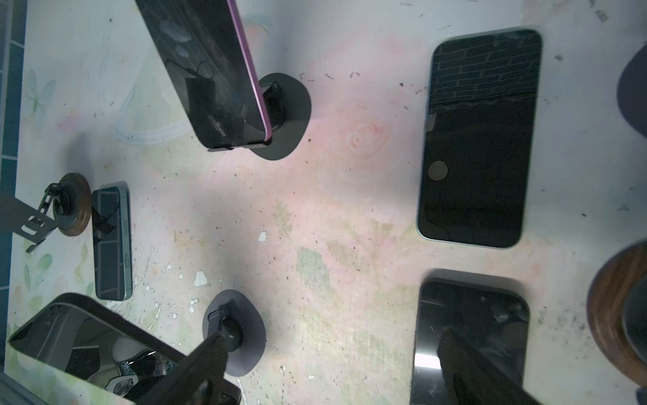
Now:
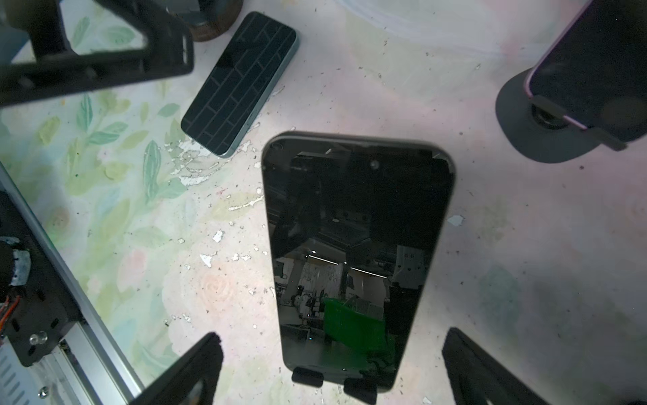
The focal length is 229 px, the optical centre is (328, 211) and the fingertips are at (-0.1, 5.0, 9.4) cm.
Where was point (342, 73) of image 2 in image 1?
[157, 189]
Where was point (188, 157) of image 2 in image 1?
[113, 312]
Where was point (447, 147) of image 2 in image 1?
[233, 191]
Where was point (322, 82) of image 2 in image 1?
[151, 204]
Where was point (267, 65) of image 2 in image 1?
[118, 221]
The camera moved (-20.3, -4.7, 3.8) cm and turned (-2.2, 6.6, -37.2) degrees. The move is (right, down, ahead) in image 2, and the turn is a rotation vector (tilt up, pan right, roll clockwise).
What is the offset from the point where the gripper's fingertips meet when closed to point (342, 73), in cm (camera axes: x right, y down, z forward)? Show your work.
Match in image 1: (157, 189)
Lens distortion: small
Corrected for the turn = (157, 189) rotated by (2.2, -6.6, 37.2) degrees = (169, 60)
Parallax in x = 169 − 342 = -173 px
Pixels from centre = 169 − 328 = -159 px
Depth = (focal length × move right − pixels from centre × move ahead) / parallax = (229 × (-20.3) − (-159) × 3.8) / (-173) = (-4648.7 − (-604.2)) / (-173) = -4044.5 / (-173) = 23.4 cm
Right of the camera ≈ 1.4 cm
Down from the camera ≈ -13.3 cm
From the fingertips = (right, down, depth) − fingertips = (1.4, -13.3, 23.4) − (-0.1, 5.0, 9.4) = (1.5, -18.3, 14.0) cm
If I closed now, would that point be between the fingertips? no
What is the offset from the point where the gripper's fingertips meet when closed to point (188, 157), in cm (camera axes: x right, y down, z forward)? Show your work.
Match in image 1: (113, 312)
Lens distortion: small
Corrected for the turn = (113, 312) rotated by (2.2, -6.6, 37.2) degrees = (41, 137)
Parallax in x = 41 − 188 = -147 px
Pixels from centre = 41 − 328 = -287 px
Depth = (focal length × move right − pixels from centre × move ahead) / parallax = (229 × (-20.3) − (-287) × 3.8) / (-147) = (-4648.7 − (-1090.6)) / (-147) = -3558.1 / (-147) = 24.2 cm
Right of the camera ≈ -14.9 cm
Down from the camera ≈ -5.4 cm
From the fingertips = (right, down, depth) − fingertips = (-14.9, -5.4, 24.2) − (-0.1, 5.0, 9.4) = (-14.8, -10.4, 14.8) cm
If I closed now, would that point be between the fingertips? no
